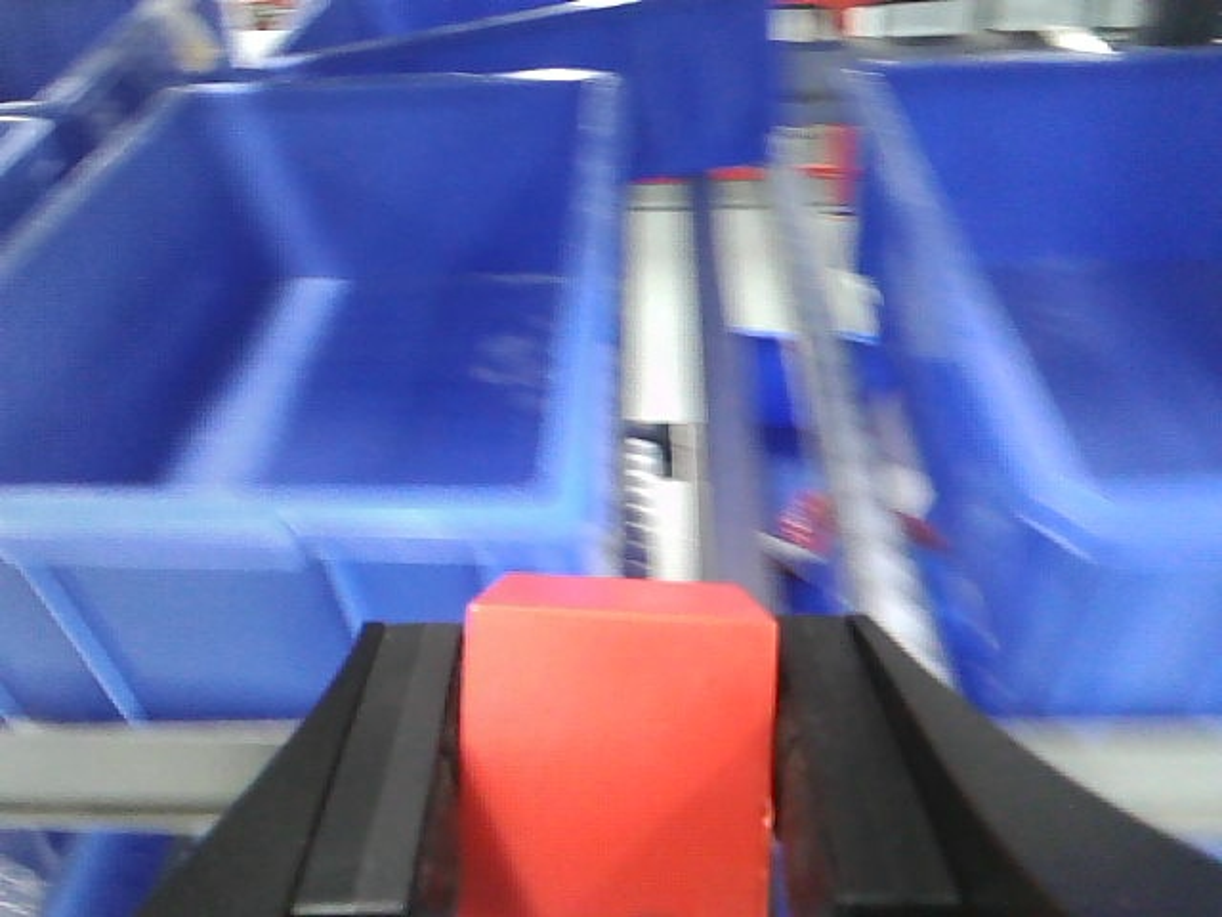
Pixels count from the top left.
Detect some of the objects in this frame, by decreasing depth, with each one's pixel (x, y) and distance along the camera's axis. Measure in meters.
blue plastic bin: [697, 75], 0.916 m
blue plastic bin: [1043, 235], 0.761 m
blue plastic bin: [287, 369], 0.737 m

